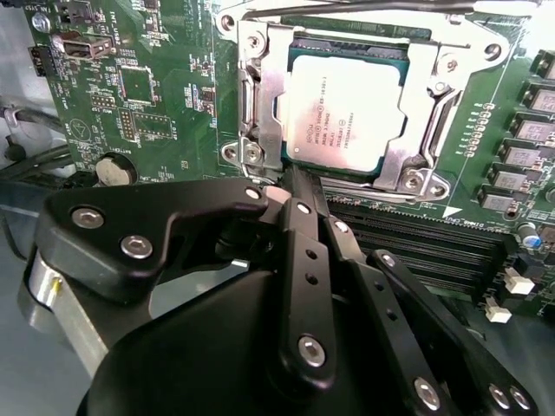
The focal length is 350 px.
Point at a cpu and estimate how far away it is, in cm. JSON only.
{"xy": [346, 113], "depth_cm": 13.3}
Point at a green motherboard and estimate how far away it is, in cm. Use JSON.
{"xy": [148, 87], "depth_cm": 15.7}
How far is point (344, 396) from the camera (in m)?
0.068
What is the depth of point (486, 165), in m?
0.138
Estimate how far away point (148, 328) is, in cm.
6.3
